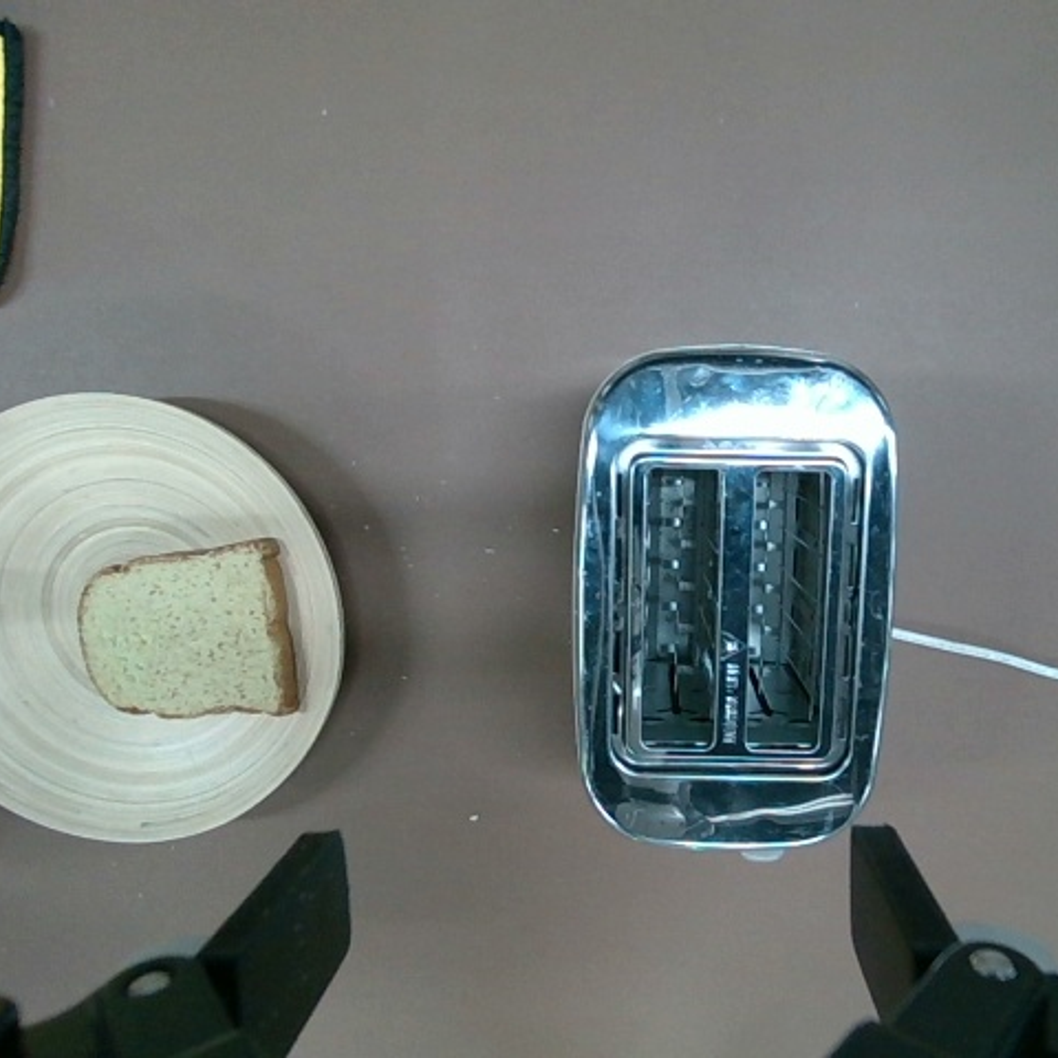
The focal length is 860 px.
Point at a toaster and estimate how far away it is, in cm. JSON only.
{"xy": [737, 596], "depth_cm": 41.4}
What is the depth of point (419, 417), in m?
0.581
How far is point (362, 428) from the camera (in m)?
0.583
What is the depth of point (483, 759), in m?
0.613
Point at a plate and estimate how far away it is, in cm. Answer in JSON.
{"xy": [76, 466], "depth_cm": 56.3}
